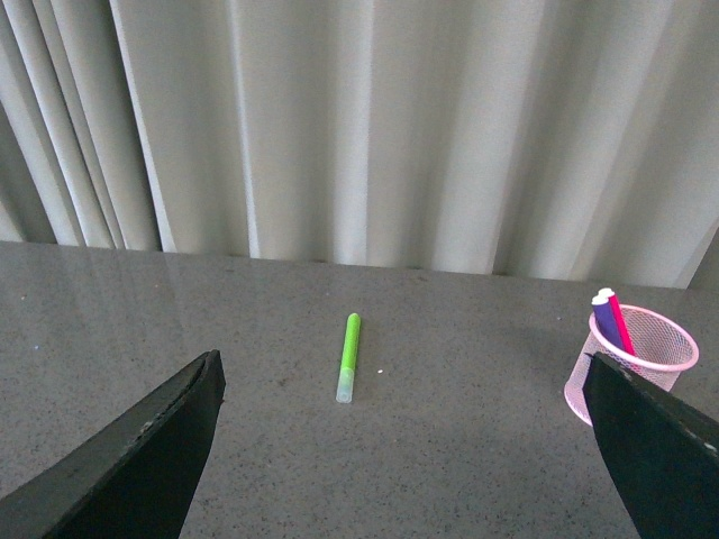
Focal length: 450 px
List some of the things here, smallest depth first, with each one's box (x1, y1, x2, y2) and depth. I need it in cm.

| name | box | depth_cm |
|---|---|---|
| pink marker | [598, 287, 635, 356] | 39.7 |
| purple marker | [592, 294, 625, 351] | 40.5 |
| pink mesh cup | [564, 305, 699, 426] | 43.0 |
| green marker | [336, 313, 361, 403] | 45.3 |
| white curtain | [0, 0, 719, 289] | 58.2 |

